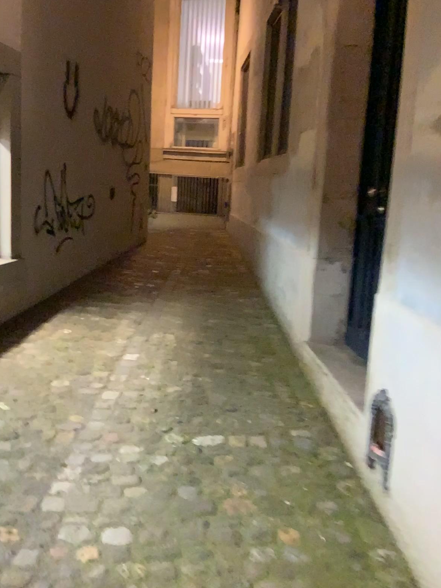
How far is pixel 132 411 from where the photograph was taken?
2791 millimetres

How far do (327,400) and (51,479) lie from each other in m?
1.32

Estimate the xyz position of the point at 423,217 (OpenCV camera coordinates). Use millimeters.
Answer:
(651, -247, 1905)

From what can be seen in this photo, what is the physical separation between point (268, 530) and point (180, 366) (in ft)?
4.85

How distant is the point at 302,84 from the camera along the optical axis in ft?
14.7

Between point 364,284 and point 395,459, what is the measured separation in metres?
1.29

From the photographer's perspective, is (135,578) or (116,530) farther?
(116,530)

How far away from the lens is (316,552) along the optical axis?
6.21ft

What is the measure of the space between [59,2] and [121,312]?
7.38 feet

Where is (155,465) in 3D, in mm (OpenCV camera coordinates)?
(-252, 665, 2352)

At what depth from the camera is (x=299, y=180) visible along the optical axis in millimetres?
4050

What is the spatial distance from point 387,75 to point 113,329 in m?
2.24

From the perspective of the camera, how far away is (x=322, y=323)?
3.31 meters

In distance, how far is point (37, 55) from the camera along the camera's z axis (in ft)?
12.7

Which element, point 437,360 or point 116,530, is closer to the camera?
point 437,360

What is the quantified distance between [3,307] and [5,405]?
1.09 meters

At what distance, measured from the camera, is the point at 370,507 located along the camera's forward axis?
2.14m

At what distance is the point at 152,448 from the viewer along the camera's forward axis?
2474 millimetres

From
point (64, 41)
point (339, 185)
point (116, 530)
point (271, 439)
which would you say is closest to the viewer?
point (116, 530)

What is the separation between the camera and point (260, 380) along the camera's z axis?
3.24 meters

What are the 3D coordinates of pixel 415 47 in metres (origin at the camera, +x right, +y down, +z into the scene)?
(0.65, -0.83, 1.98)

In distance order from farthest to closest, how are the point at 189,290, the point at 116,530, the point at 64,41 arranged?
1. the point at 189,290
2. the point at 64,41
3. the point at 116,530
